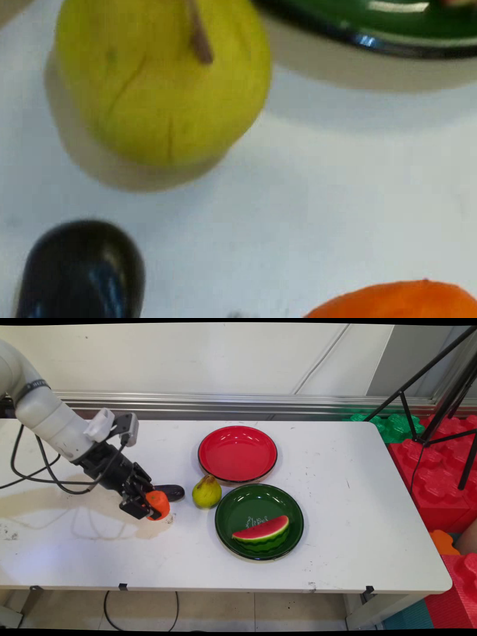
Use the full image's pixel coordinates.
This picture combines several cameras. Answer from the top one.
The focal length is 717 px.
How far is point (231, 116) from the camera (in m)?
0.245
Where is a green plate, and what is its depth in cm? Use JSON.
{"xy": [430, 29], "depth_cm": 29.6}
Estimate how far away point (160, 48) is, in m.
0.223
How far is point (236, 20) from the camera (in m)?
0.237
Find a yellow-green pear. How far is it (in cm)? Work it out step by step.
Location: (162, 71)
Edges: (59, 71), (270, 71)
Size in the image = 270 - 59 = 211 px
Actual size ≈ 7.2 cm
Distance from the camera = focal length · actual size / size in the image = 717 · 7.2 / 211 = 24.5 cm
